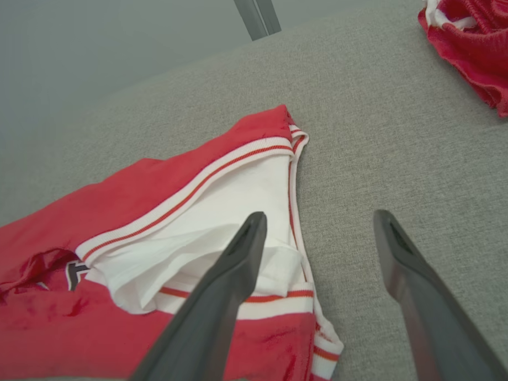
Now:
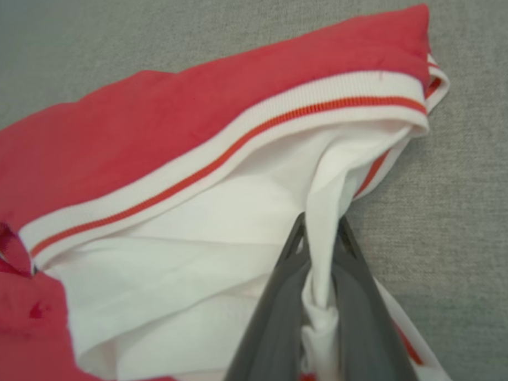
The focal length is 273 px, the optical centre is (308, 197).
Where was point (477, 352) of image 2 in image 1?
[328, 266]
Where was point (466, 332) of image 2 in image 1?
[322, 258]
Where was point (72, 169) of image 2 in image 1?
[102, 218]
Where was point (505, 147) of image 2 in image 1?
[337, 169]
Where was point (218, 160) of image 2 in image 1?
[191, 198]
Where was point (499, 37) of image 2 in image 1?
[335, 117]
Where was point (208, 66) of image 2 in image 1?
[184, 152]
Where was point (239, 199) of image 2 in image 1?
[203, 216]
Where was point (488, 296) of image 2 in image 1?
[331, 239]
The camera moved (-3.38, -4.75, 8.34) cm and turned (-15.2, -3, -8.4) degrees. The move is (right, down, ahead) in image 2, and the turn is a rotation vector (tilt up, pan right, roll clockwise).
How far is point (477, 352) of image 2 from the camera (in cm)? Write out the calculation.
In image 1: (328, 266)
Lens distortion: small
With the camera's turn undone = (328, 266) rotated by (15.2, 3, 8.4) degrees = (337, 196)
Disparity in y = 196 - 352 = -156 px
Pixels from centre = 196 - 197 = -1 px
Depth = (focal length * move down - pixels from centre * move ahead) / disparity = (273 * (-4.75) - (-1) * 8.34) / (-156) = (-1296.75 - (-8.34)) / (-156) = -1288.41 / (-156) = 8.3 cm
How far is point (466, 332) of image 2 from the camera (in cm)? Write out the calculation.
In image 1: (322, 258)
Lens distortion: small
With the camera's turn undone = (322, 258) rotated by (15.2, 3, 8.4) degrees = (332, 187)
Disparity in y = 187 - 332 = -145 px
Pixels from centre = 187 - 197 = -10 px
Depth = (focal length * move down - pixels from centre * move ahead) / disparity = (273 * (-4.75) - (-10) * 8.34) / (-145) = (-1296.75 - (-83.4)) / (-145) = -1213.35 / (-145) = 8.4 cm
